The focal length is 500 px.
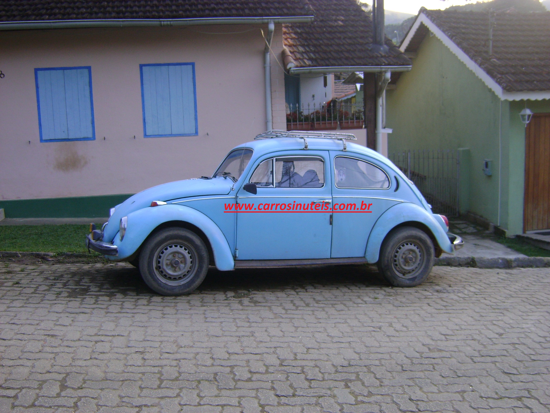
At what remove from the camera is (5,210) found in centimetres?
1039

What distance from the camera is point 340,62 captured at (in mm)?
10453

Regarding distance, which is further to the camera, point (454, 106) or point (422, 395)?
point (454, 106)

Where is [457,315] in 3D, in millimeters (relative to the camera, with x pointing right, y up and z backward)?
(1987, -1183, -5457)

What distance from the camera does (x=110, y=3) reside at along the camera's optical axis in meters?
10.2

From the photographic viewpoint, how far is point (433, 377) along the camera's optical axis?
13.0ft

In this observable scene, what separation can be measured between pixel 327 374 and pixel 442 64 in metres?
11.9

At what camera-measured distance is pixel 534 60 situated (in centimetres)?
1098

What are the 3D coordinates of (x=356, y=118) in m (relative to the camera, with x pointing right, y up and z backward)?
(1.84, 1.98, -11.30)

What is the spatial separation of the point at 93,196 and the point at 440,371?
333 inches

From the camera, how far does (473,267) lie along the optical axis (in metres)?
8.03

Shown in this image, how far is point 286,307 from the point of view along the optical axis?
18.2ft

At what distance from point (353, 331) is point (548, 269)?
4750 millimetres

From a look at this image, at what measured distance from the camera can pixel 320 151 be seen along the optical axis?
244 inches

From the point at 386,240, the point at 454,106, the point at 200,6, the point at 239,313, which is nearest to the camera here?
the point at 239,313

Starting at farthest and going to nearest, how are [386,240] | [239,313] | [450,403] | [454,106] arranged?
[454,106], [386,240], [239,313], [450,403]

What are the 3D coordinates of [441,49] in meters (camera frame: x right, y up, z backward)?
(4.58, 4.32, -13.76)

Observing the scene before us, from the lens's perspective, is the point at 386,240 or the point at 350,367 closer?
the point at 350,367

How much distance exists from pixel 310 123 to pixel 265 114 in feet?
3.47

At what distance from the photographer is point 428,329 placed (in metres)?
4.98

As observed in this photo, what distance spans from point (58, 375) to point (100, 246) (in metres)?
2.02

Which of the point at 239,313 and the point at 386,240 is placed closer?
the point at 239,313

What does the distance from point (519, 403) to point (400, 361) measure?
37.5 inches
